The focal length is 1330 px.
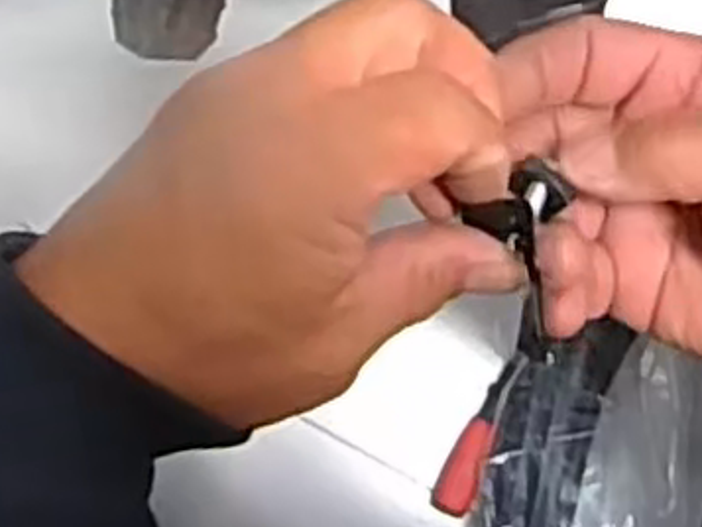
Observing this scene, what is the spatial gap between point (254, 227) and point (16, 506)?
8.9cm

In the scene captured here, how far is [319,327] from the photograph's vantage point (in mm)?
322

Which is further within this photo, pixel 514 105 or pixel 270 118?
pixel 514 105

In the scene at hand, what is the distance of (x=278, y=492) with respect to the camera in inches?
34.77

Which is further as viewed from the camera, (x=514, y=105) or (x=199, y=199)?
(x=514, y=105)

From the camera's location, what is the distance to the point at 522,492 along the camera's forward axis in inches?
33.20

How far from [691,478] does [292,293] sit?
60.8 cm

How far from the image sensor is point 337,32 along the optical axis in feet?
1.070

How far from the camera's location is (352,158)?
11.96 inches

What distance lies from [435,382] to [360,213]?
1.957 feet

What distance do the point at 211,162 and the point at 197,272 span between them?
0.025m

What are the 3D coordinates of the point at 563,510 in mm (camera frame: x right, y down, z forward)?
(137, 160, 848)

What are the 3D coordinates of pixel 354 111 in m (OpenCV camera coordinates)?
(0.001, -0.034, 0.303)

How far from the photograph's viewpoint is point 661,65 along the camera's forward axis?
37.3 cm

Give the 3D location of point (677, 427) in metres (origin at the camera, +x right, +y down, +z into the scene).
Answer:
(0.211, 0.107, 0.842)

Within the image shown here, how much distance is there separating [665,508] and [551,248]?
52.8 centimetres

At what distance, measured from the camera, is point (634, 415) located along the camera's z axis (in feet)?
2.801

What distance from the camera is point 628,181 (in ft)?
1.153

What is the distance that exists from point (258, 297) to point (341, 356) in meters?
0.031

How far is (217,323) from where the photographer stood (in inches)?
12.28
